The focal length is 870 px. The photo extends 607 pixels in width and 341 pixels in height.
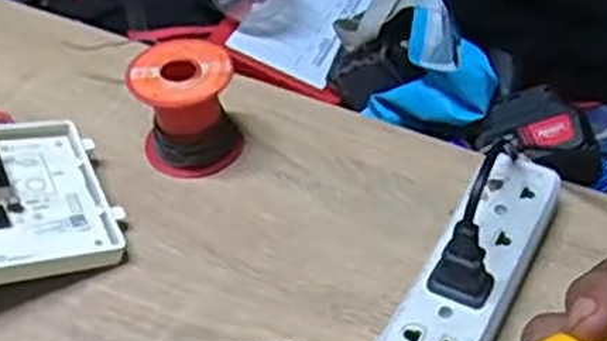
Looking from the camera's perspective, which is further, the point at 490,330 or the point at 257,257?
the point at 257,257

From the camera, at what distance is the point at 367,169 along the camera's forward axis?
474 mm

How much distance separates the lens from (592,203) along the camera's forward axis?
1.462 ft

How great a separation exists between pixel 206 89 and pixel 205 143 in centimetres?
3.2

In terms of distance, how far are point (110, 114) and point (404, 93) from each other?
0.426 metres

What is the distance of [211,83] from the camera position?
17.84 inches

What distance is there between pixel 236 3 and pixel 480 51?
10.67 inches

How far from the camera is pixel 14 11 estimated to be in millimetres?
596

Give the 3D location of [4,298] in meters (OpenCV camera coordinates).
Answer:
(-0.142, 0.061, 0.439)

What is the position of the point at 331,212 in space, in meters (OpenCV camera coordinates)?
(0.015, 0.022, 0.456)

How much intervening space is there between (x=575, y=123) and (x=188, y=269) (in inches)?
19.05

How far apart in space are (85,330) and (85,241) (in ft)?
0.149

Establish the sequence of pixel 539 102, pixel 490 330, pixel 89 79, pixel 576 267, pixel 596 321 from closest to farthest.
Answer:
1. pixel 596 321
2. pixel 490 330
3. pixel 576 267
4. pixel 89 79
5. pixel 539 102

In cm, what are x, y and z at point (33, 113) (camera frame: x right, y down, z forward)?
(-15.6, -3.3, 53.3)

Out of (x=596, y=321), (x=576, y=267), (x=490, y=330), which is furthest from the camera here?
(x=576, y=267)

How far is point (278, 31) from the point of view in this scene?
100.4 centimetres

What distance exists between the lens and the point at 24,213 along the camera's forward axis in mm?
441

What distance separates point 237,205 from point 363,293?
88 millimetres

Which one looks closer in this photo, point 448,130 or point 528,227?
point 528,227

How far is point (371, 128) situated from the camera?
0.499 metres

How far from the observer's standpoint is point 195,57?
1.535ft

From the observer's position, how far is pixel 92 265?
437mm

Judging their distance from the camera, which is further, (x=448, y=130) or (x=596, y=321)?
(x=448, y=130)
